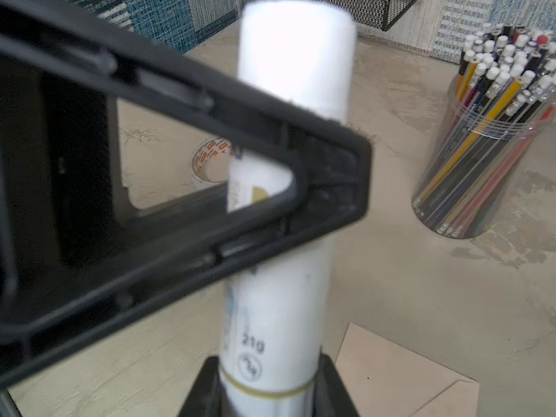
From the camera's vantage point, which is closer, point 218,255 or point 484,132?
point 218,255

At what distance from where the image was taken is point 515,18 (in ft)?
1.721

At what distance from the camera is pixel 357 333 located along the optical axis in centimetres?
33.4

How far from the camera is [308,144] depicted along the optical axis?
0.063m

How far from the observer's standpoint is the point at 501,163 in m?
0.305

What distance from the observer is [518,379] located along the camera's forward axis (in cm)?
30.6

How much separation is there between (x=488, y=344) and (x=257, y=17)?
35.3 centimetres

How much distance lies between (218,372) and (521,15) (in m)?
0.656

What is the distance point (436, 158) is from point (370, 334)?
0.173 metres

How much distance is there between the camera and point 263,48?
0.064 m

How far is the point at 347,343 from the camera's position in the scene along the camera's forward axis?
32.8cm

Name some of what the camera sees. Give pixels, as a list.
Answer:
- tape roll [208,160]

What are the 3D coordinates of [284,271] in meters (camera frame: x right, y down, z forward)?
(0.001, 0.012, 0.073)

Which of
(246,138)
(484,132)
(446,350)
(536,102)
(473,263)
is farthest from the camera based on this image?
(473,263)

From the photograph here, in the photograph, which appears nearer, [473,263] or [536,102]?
[536,102]

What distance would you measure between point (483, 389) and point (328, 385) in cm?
28.9

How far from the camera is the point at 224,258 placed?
0.214 feet

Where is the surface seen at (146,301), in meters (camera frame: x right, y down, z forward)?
(-0.023, 0.015, 0.061)
